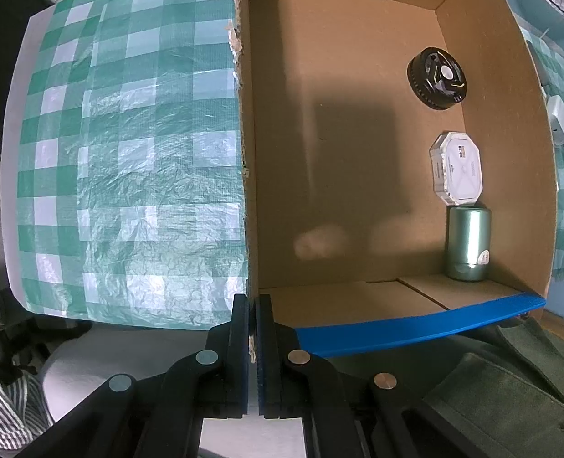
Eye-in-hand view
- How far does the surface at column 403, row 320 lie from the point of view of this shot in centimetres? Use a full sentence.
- Relative to the camera, the surface at column 403, row 320 sits at a depth of 13.9 centimeters.
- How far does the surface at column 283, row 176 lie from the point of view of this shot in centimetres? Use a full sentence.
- Relative to the camera, the surface at column 283, row 176 sits at a depth of 21.8 centimeters.
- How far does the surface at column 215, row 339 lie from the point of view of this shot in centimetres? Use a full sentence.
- Relative to the camera, the surface at column 215, row 339 sits at a depth of 9.1 centimeters.
